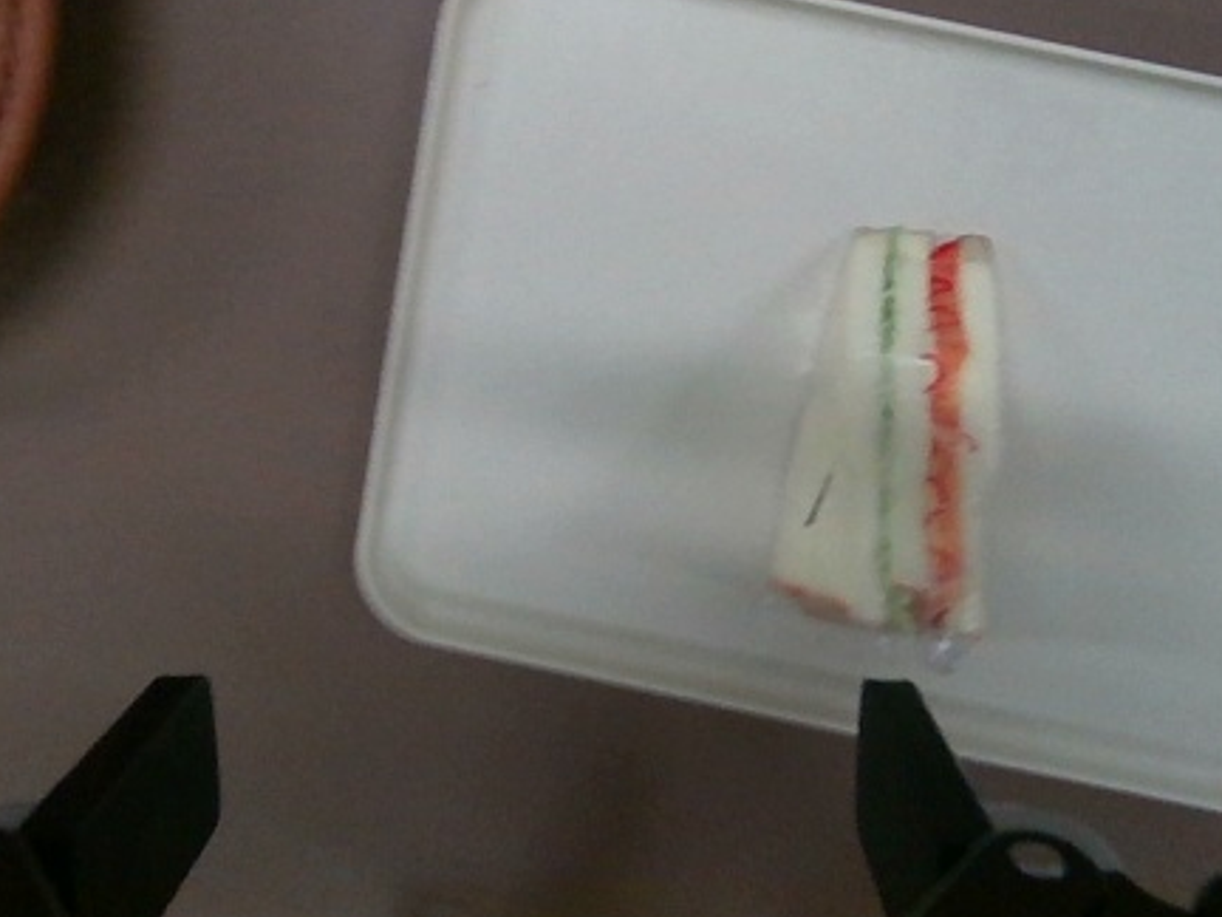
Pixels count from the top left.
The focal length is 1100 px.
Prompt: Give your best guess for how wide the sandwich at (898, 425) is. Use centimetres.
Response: 7.4

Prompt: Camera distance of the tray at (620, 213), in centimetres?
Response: 40.0

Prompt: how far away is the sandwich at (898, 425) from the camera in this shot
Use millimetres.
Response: 407

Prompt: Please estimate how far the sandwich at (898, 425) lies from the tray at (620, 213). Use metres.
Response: 0.129

